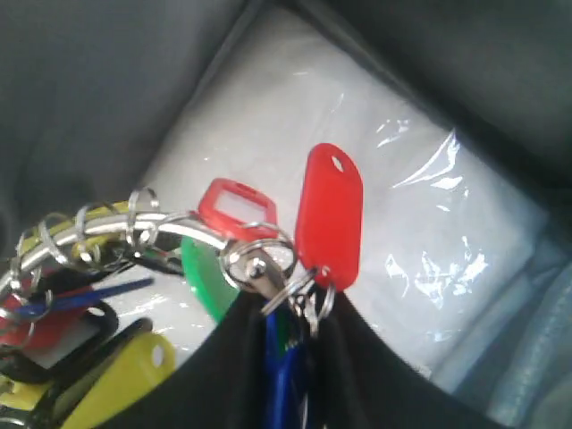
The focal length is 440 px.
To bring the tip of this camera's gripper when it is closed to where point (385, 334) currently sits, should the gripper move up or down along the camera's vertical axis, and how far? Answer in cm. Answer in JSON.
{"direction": "down", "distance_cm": 5.6}

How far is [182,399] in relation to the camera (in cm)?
6.6

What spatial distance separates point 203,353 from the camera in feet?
0.27

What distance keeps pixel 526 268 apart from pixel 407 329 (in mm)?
83

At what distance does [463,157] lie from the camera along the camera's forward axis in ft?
0.95

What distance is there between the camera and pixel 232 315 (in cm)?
9.5

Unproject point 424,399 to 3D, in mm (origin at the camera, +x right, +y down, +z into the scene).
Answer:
(21, 30, 66)

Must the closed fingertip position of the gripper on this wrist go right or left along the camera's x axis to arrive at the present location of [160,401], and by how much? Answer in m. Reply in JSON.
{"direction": "left", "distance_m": 0.020}

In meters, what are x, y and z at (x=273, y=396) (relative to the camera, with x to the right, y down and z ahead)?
(-0.002, 0.040, 0.089)

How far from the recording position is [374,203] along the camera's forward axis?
11.36 inches

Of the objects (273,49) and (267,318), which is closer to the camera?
(267,318)

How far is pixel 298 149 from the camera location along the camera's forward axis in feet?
0.94

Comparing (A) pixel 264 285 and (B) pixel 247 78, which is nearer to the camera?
(A) pixel 264 285

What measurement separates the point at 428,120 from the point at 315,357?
232 millimetres

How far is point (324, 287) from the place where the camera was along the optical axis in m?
0.11

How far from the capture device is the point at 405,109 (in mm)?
296

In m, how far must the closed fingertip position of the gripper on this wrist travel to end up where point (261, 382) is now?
0.03

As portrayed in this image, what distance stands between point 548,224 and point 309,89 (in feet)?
0.57

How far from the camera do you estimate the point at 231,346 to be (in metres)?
0.08

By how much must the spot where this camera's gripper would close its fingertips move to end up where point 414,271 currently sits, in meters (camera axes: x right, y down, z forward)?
(0.081, 0.017, 0.162)

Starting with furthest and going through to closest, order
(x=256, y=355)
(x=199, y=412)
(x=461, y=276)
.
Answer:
(x=461, y=276) → (x=256, y=355) → (x=199, y=412)

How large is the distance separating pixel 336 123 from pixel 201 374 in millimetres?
234

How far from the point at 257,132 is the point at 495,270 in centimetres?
17.4

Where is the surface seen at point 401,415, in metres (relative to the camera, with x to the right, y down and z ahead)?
(0.016, 0.030, 0.061)

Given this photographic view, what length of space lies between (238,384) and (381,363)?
25 millimetres

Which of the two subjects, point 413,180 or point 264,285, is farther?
point 413,180

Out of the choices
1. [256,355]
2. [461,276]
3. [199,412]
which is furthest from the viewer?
[461,276]
